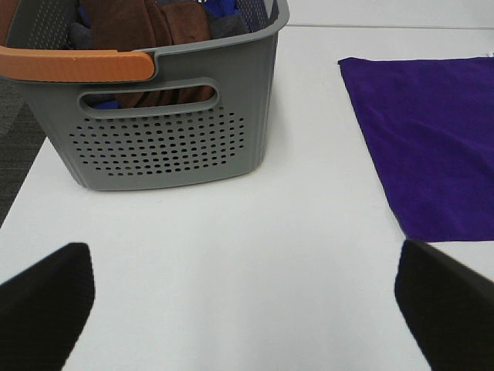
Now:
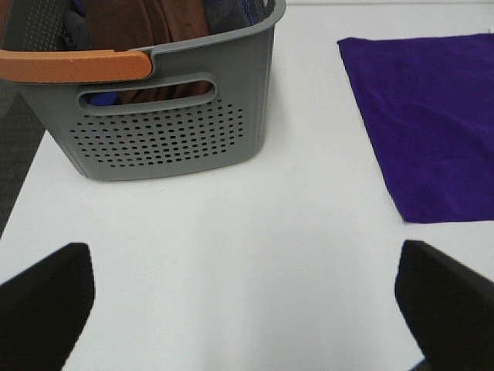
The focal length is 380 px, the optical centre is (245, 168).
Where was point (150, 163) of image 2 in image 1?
[149, 172]
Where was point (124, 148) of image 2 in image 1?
[123, 155]
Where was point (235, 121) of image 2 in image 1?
[236, 131]
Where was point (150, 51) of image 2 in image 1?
[153, 52]
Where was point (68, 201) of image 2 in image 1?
[62, 210]
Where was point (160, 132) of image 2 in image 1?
[161, 139]
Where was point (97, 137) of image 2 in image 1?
[96, 142]
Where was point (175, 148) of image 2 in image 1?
[175, 157]
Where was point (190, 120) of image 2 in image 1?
[191, 128]
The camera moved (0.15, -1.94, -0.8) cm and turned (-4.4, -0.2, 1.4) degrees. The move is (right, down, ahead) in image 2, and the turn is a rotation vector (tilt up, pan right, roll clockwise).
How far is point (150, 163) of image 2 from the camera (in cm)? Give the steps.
Match in image 1: (149, 172)
Lens distortion: small
Without the rotation = (149, 172) rotated by (4.4, 0.2, -1.4) degrees = (150, 145)
Parallax in y = 145 - 163 = -18 px
Pixels from centre = 145 - 168 = -23 px
Depth = (focal length * move down - pixels from centre * move ahead) / parallax = (380 * (-1.94) - (-23) * (-0.8)) / (-18) = (-737.2 - 18.4) / (-18) = -755.6 / (-18) = 42.0 cm
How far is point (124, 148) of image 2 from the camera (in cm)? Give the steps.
Match in image 1: (123, 155)
Lens distortion: small
Without the rotation = (123, 155) rotated by (4.4, 0.2, -1.4) degrees = (123, 129)
Parallax in y = 129 - 148 = -19 px
Pixels from centre = 129 - 168 = -39 px
Depth = (focal length * move down - pixels from centre * move ahead) / parallax = (380 * (-1.94) - (-39) * (-0.8)) / (-19) = (-737.2 - 31.2) / (-19) = -768.4 / (-19) = 40.4 cm
